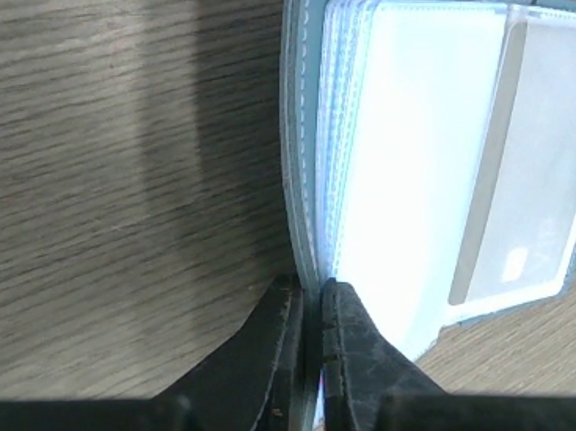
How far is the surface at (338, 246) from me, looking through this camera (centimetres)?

The camera is 14.0 cm from the surface at (338, 246).

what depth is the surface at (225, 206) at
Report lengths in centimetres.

Roughly 15.9 cm from the viewpoint.

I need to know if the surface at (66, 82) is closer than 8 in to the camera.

yes

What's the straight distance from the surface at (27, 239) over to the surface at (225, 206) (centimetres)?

I'd say 4.4 cm.

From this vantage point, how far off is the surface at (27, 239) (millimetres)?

137 mm.

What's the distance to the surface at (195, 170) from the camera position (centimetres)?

I'd say 15.1 cm.

